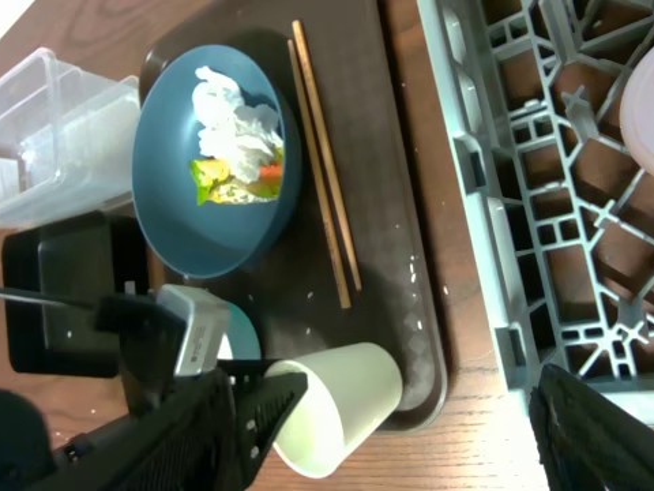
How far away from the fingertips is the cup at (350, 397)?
roughly 19.5 cm

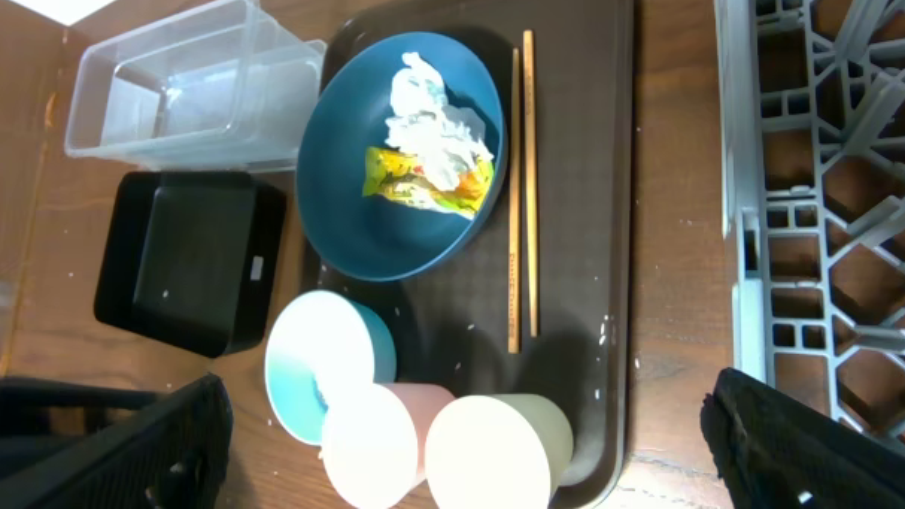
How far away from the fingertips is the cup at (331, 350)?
roughly 34.2 cm

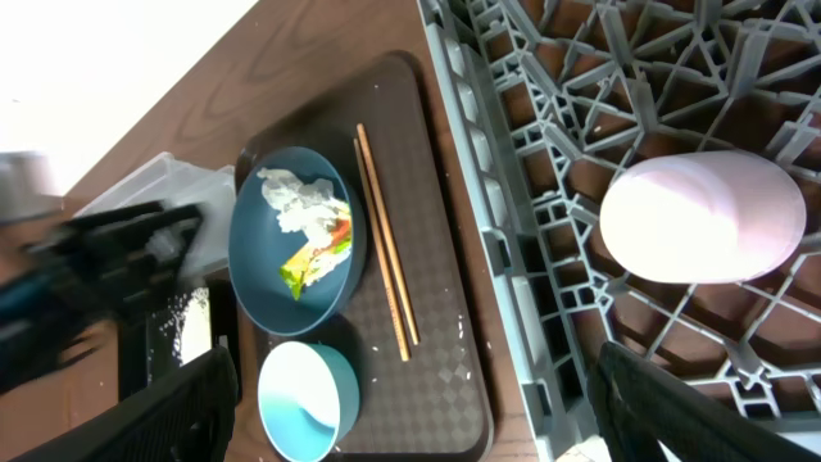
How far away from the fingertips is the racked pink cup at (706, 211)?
roughly 15.1 cm

